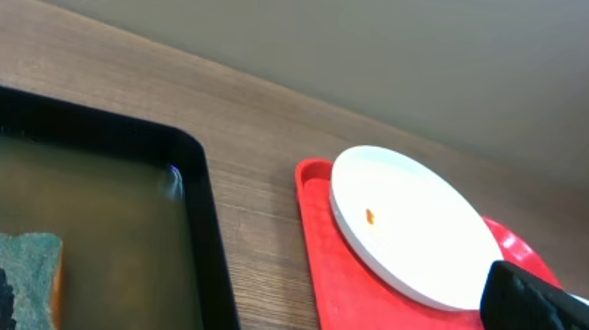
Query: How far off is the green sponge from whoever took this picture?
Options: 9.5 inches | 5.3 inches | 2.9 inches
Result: 9.5 inches
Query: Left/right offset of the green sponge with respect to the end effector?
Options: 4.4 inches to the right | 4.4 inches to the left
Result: 4.4 inches to the left
